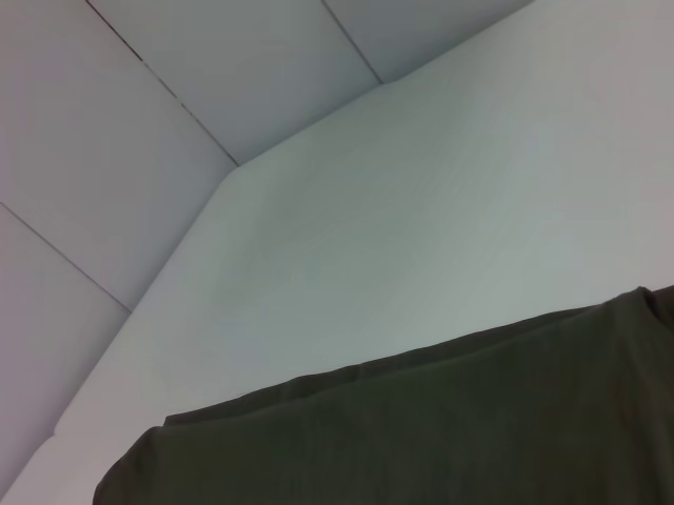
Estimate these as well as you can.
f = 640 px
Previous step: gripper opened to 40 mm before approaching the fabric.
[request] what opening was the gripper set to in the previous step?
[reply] 40 mm
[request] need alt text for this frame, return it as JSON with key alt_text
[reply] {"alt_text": "Dark green-grey cloth in front of a plain pale surface, with grey panels at the upper left"}
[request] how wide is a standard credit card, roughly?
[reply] A standard credit card is about 85.6 mm wide along its long side.
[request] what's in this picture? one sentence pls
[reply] A dark olive-grey cloth lies across the bottom of the view, with a smooth pale surface behind it and grey panels with thin seams at the upper left.
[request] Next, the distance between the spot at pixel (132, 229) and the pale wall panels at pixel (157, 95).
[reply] 25.5 centimetres.
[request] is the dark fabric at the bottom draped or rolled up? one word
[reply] Draped
